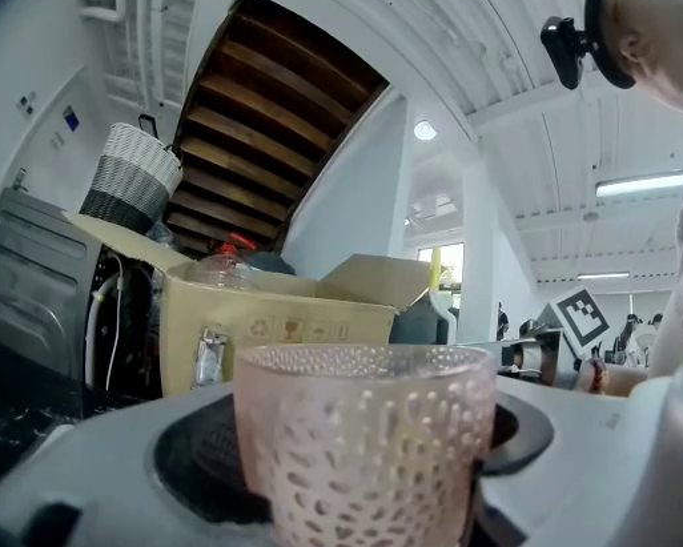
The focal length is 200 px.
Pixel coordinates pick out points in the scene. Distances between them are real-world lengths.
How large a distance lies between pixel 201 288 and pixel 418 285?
1.878ft

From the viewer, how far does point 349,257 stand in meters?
1.085

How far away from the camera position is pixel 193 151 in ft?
4.397

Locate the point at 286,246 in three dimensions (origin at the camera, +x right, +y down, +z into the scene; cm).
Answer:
(-63.5, -31.1, 229.6)

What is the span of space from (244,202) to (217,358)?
6.155 ft

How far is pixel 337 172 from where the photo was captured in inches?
68.24

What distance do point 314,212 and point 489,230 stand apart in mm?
1520

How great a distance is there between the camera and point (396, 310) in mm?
533

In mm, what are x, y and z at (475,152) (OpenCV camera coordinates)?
(1162, -1080, 1394)

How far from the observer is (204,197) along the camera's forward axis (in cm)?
176.1

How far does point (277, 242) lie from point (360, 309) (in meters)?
2.004

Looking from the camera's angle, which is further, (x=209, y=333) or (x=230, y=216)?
(x=230, y=216)

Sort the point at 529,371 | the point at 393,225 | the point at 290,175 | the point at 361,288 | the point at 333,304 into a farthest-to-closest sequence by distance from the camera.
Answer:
the point at 290,175, the point at 393,225, the point at 361,288, the point at 333,304, the point at 529,371

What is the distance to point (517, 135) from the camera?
4.059ft

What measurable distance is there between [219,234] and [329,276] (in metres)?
1.694

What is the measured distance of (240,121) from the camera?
4.405 feet

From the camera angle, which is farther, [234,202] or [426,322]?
[234,202]

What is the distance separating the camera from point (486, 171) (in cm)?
139.8

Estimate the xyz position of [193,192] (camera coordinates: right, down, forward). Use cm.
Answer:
(-147.7, -81.0, 169.7)

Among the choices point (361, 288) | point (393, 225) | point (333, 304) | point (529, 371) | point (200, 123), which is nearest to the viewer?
point (529, 371)

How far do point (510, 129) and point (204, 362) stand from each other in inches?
96.37

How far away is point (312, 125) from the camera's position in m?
1.473

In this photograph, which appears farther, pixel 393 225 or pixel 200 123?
pixel 200 123
